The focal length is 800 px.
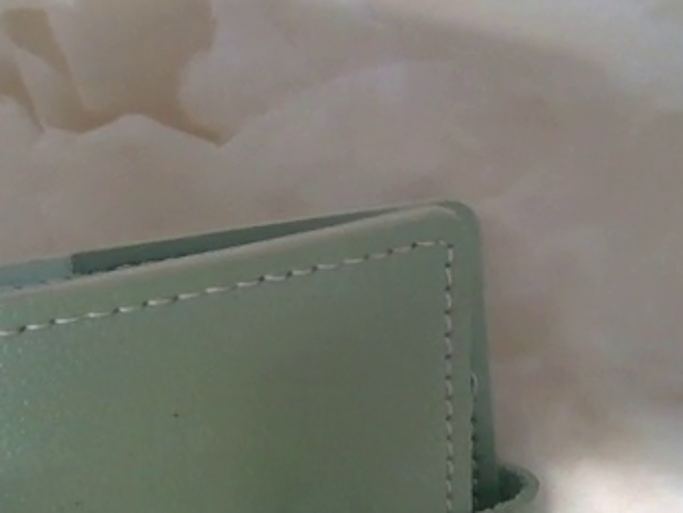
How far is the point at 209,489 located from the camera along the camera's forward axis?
9.4 cm

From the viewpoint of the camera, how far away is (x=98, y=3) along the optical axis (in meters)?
0.132

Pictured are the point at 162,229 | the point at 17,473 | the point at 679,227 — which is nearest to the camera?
the point at 17,473

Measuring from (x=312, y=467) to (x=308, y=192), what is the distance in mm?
46

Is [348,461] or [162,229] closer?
[348,461]

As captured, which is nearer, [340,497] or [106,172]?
[340,497]

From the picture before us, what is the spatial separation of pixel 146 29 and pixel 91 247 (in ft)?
0.126

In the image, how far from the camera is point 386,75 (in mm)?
121

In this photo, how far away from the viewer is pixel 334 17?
0.122 metres

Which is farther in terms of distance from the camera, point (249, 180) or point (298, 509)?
point (249, 180)

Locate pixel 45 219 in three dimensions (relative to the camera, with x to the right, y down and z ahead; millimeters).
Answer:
(-53, -7, 141)

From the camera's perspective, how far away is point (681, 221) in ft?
0.368

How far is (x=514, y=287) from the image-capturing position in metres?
0.120

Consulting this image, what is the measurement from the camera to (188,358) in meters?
0.091

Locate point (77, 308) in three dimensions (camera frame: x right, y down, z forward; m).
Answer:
(-0.029, 0.006, 0.086)

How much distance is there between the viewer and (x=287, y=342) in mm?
95

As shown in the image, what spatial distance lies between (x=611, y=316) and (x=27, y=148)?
101 mm

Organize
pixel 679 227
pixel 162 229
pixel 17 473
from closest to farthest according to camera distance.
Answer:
pixel 17 473 → pixel 679 227 → pixel 162 229

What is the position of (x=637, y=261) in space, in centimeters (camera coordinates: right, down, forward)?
(4.2, 0.1, 11.5)

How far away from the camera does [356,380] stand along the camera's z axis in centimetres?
9.9

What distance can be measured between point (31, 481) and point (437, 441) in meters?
0.051
